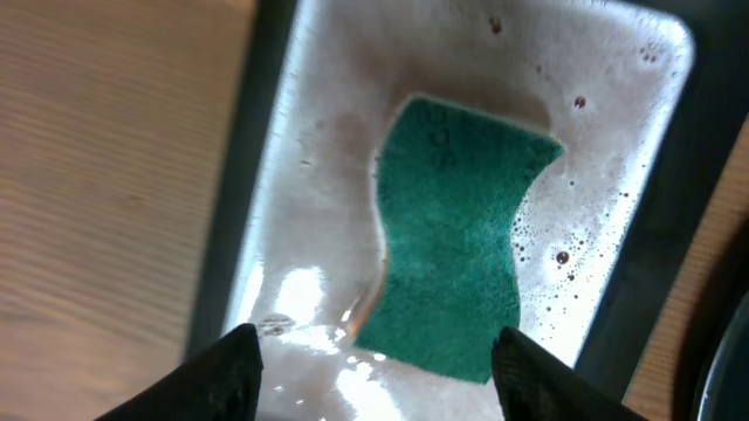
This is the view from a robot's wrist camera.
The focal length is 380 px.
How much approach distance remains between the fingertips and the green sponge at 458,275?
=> ~6.9 centimeters.
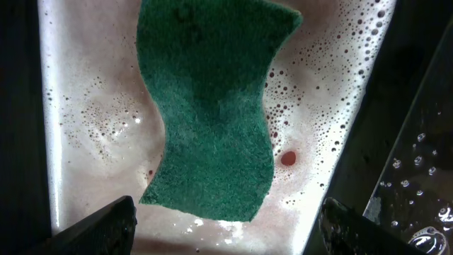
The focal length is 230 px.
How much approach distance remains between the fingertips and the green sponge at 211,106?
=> ~3.0 centimeters.
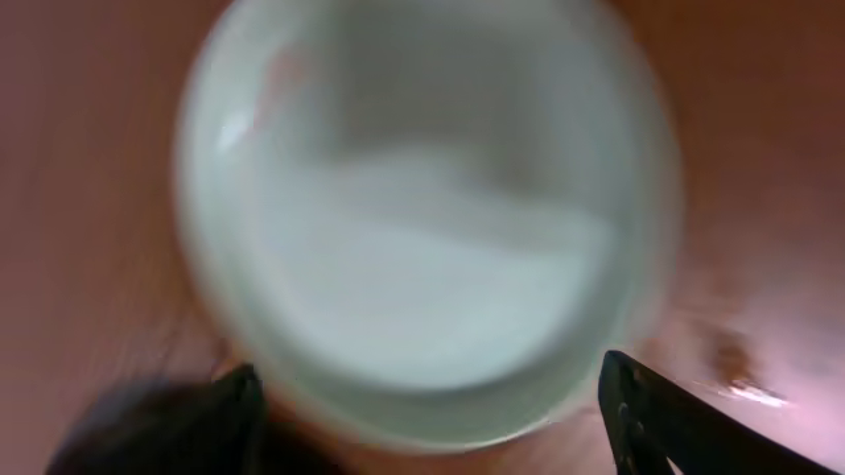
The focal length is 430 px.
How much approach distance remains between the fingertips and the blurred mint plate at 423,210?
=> ~9.2 centimeters.
